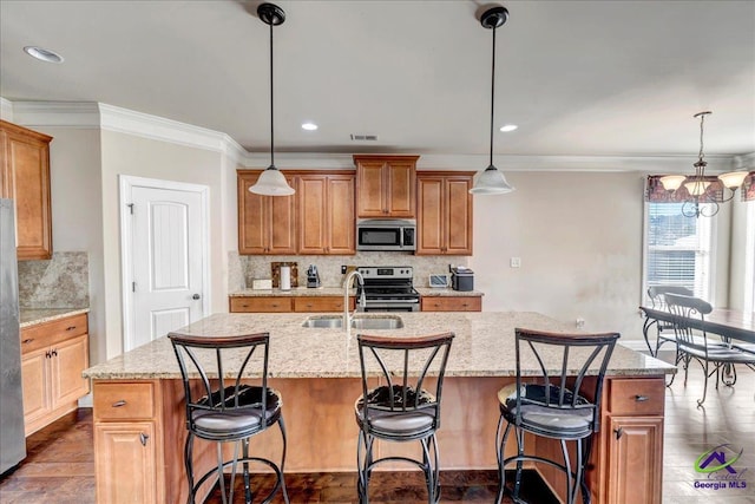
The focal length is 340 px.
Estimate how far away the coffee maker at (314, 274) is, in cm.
427.7
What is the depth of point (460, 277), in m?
4.145
